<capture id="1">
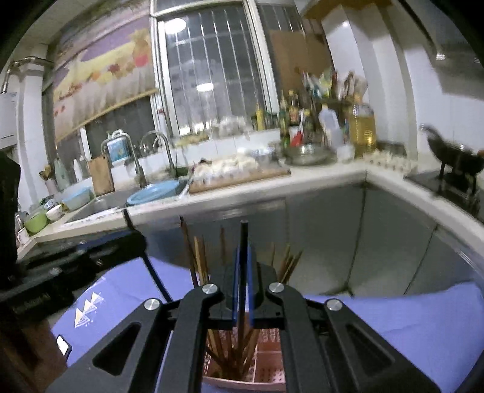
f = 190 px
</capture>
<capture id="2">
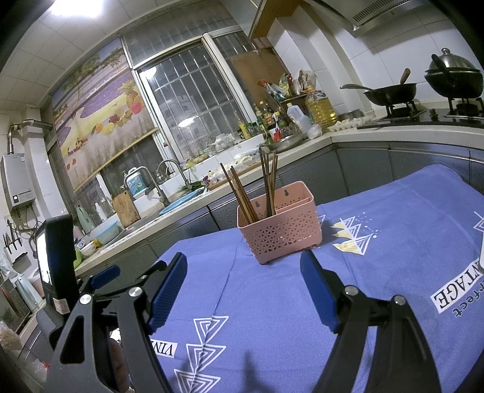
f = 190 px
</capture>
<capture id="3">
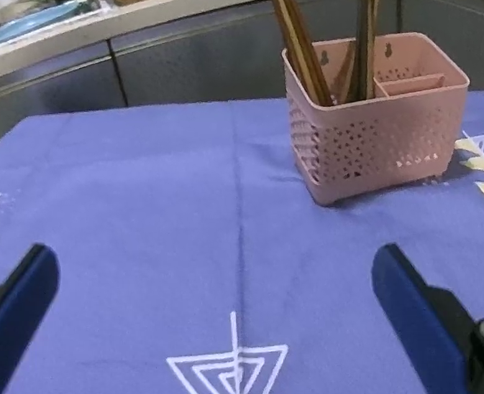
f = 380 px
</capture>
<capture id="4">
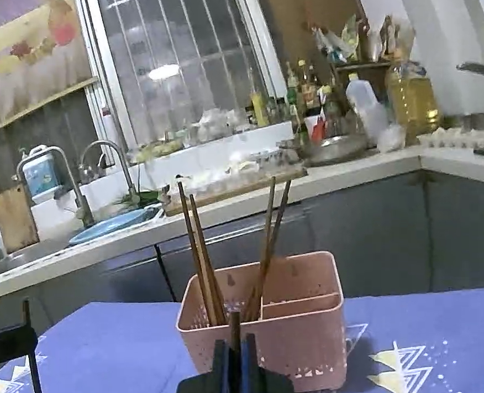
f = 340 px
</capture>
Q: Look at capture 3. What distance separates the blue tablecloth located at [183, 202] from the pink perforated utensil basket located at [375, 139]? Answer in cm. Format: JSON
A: {"estimate_cm": 19.2}
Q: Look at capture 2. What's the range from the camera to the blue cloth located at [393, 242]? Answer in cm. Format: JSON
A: {"estimate_cm": 26.0}
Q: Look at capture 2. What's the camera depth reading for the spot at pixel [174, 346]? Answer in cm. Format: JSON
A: {"estimate_cm": 27.0}
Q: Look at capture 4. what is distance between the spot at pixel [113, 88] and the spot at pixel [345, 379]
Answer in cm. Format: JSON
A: {"estimate_cm": 144.9}
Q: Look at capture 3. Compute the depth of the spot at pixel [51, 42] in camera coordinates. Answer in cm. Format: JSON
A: {"estimate_cm": 61.1}
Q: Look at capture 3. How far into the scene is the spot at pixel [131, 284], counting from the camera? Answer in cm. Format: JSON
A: {"estimate_cm": 30.8}
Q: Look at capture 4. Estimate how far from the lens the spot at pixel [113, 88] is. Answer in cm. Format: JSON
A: {"estimate_cm": 139.6}
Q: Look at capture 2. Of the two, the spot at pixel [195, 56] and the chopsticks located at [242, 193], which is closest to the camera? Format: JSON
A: {"estimate": "chopsticks located at [242, 193]"}
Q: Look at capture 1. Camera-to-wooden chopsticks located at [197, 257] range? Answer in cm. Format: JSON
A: {"estimate_cm": 22.4}
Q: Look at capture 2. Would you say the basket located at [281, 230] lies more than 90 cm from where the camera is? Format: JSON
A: {"estimate": false}
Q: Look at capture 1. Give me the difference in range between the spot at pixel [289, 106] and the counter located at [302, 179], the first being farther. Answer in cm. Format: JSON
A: {"estimate_cm": 41.2}
